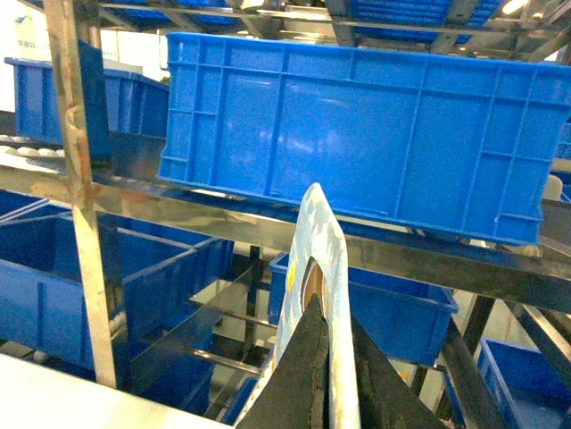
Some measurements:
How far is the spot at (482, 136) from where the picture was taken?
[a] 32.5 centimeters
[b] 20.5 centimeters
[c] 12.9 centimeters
a
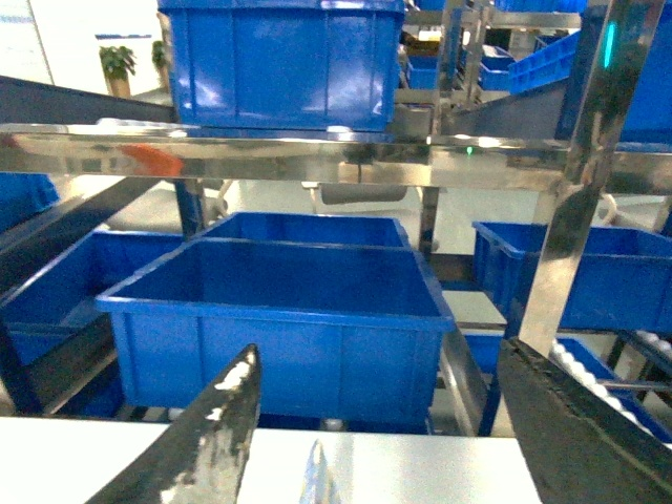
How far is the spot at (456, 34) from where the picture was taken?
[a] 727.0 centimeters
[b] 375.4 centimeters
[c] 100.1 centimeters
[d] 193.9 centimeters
c
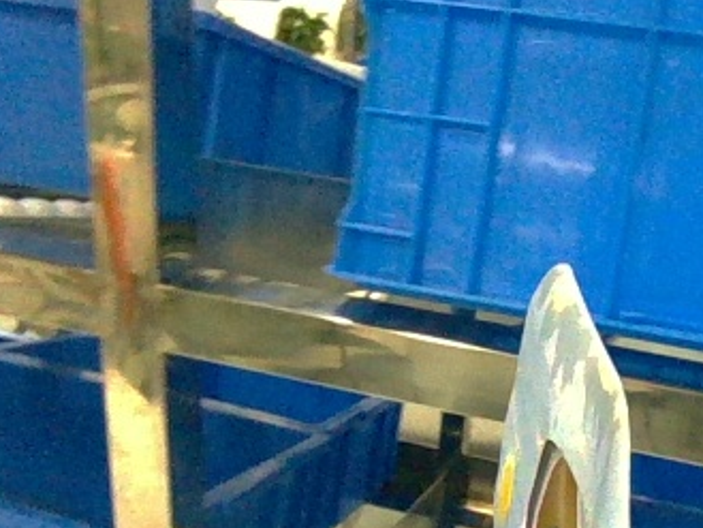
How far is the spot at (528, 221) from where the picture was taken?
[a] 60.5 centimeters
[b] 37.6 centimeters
b
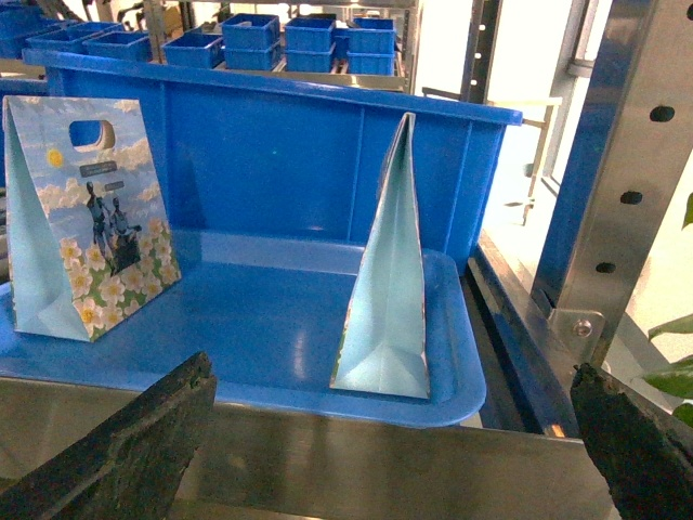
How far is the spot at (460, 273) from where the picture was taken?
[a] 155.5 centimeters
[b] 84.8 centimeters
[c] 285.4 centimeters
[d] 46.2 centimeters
d
